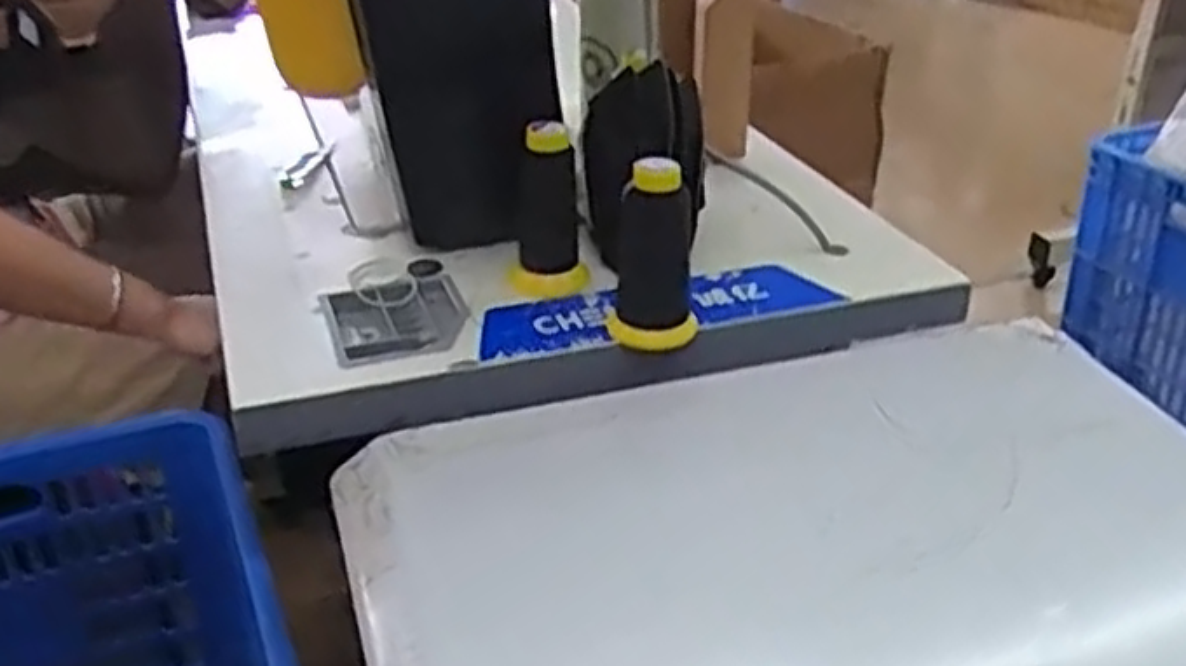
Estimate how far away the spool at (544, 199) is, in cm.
84.6
